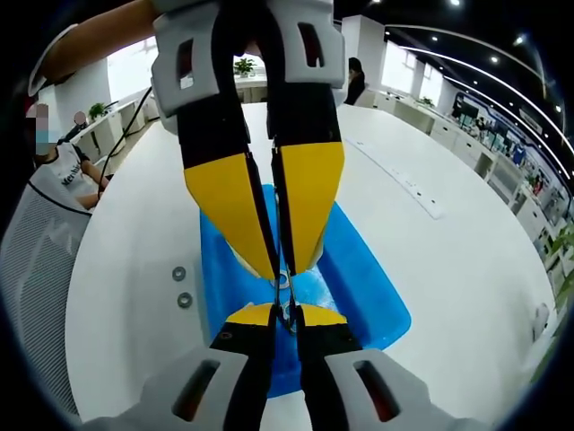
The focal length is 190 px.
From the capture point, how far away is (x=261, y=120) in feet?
1.62

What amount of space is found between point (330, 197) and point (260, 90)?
271.7 centimetres

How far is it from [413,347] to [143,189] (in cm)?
43.1

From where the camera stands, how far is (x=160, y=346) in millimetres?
110

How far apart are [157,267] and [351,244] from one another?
0.20 meters

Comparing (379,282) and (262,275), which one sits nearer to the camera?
(262,275)

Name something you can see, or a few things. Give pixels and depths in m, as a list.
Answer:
- tweezers (282, 216): 0.065 m

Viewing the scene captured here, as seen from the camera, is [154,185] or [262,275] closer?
[262,275]

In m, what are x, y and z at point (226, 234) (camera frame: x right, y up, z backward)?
(-0.021, -0.005, -0.060)

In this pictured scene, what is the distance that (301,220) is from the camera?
0.06 meters

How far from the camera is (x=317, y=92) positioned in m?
0.05

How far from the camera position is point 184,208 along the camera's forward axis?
228mm

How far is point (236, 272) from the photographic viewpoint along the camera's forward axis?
0.548 ft

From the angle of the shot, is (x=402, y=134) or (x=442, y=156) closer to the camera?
(x=442, y=156)

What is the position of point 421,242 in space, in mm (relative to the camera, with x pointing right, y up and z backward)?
(181, -31, -212)

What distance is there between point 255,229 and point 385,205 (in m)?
0.25

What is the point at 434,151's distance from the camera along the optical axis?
505 mm

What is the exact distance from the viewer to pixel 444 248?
8.09 inches
